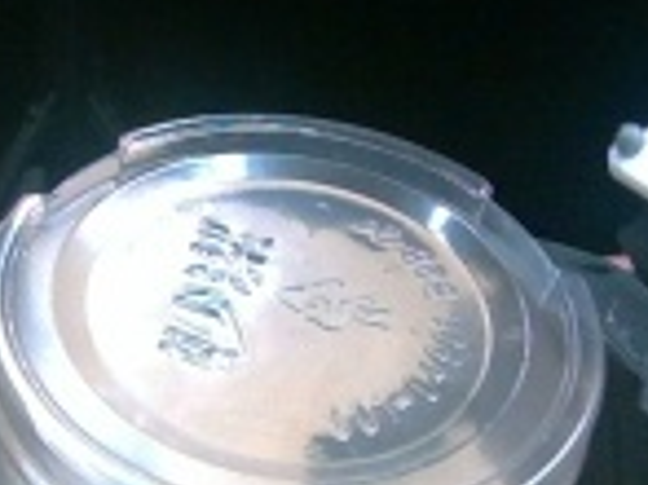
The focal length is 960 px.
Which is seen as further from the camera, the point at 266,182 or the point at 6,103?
the point at 6,103

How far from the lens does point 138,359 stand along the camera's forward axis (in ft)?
0.260

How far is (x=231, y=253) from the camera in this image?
3.58 inches

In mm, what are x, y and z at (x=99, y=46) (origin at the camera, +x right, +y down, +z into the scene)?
(-365, -317, 1522)

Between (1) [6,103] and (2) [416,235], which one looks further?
(1) [6,103]

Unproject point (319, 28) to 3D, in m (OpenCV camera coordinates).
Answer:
(-0.011, -0.277, 1.270)

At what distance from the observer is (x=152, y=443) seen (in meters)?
0.073

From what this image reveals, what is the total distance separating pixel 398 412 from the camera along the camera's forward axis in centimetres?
8.0

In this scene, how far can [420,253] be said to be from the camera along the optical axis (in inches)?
3.75

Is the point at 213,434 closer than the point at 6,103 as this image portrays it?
Yes

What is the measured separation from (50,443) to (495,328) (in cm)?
4.1

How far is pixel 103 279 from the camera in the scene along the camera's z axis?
0.279 feet

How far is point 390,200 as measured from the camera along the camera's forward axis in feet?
0.328

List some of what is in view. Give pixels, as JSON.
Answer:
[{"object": "single clear plastic cup", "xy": [275, 412]}]

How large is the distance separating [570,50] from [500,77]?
8.7 centimetres

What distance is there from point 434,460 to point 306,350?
0.57 inches

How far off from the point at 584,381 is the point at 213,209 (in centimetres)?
3.7

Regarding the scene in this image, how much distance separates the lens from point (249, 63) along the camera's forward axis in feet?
4.446
